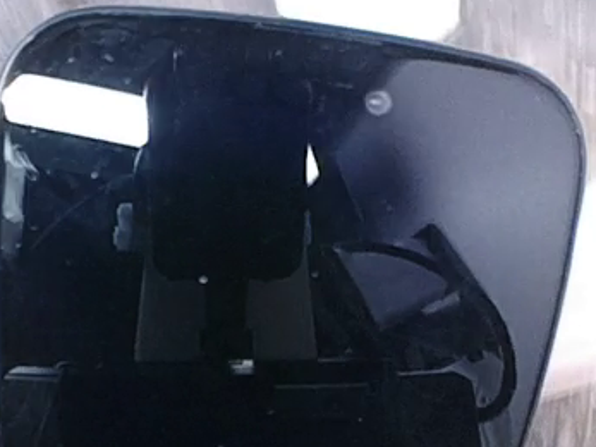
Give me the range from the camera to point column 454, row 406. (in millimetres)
72 millimetres
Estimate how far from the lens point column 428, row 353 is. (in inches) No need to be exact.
3 inches
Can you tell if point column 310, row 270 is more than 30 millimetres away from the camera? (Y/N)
Y
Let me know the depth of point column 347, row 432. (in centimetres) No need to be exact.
7 centimetres
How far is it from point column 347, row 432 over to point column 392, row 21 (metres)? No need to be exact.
0.41 metres
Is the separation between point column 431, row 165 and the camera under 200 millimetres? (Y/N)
Y
